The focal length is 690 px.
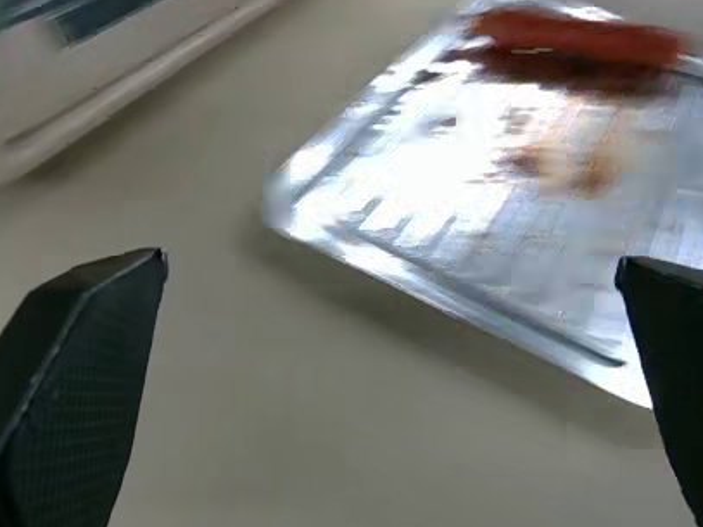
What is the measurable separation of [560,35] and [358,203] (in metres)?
0.14

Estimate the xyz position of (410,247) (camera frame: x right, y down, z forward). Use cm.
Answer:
(1.8, -0.5, 20.5)

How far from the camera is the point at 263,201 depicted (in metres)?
0.21

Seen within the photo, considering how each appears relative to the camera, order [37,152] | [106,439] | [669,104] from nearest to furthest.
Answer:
[106,439] < [37,152] < [669,104]

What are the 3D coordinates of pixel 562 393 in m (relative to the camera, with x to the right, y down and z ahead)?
(0.051, 0.031, 0.168)

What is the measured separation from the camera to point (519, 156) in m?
0.24

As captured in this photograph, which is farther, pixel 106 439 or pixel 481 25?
pixel 481 25

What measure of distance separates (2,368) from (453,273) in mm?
147

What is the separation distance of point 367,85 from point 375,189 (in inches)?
2.51

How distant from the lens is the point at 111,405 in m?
0.08

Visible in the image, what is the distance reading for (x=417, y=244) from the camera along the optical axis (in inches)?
8.14

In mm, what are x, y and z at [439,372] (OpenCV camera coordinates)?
(22, 27, 171)

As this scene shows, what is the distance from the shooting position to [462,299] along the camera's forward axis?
19.1cm

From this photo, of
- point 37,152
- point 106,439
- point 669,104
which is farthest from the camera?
point 669,104

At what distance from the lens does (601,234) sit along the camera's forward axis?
0.713 feet

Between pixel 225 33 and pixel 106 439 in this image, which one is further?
pixel 225 33

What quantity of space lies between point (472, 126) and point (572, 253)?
2.75 inches

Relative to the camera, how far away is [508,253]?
0.21 m

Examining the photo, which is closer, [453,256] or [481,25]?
[453,256]

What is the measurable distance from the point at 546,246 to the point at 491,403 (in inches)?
2.61

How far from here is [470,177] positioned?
233 mm

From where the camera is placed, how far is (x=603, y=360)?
17.7 cm

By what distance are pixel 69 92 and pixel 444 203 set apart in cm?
12.0
